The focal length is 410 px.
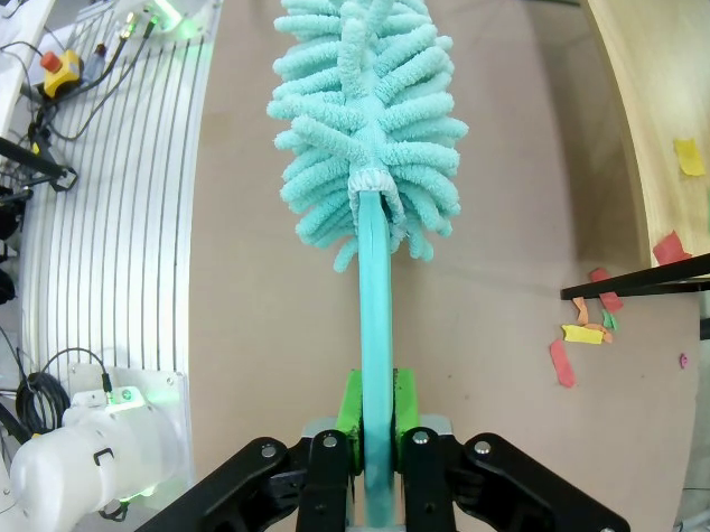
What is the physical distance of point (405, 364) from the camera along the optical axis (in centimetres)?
38.6

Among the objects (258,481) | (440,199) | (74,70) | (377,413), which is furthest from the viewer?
(74,70)

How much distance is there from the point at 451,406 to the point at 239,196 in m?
0.313

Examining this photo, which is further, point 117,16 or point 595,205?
point 117,16

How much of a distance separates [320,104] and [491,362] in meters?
0.324

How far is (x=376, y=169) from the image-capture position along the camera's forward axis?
12.9 centimetres

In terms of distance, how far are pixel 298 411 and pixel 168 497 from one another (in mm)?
338

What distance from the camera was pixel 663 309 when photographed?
0.361 m

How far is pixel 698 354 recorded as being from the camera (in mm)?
349

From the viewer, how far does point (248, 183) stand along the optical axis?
1.396ft

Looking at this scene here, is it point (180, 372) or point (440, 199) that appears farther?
point (180, 372)

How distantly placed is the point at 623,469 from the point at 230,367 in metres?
0.457

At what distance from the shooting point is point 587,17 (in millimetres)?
254

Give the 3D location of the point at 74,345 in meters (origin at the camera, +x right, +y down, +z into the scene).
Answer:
(-0.489, 0.136, 0.576)

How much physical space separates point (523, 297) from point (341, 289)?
0.184 metres

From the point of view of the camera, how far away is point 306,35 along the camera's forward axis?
14.7cm

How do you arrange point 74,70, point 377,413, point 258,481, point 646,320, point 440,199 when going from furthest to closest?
point 74,70 > point 646,320 > point 440,199 > point 377,413 > point 258,481

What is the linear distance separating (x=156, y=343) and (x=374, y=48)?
0.563m

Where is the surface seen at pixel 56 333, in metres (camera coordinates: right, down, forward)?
(-0.541, 0.119, 0.584)

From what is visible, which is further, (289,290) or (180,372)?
(180,372)

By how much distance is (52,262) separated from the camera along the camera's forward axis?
0.603 m

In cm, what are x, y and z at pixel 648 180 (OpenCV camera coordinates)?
(20.5, -6.1, 22.6)

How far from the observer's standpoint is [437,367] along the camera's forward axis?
1.253ft
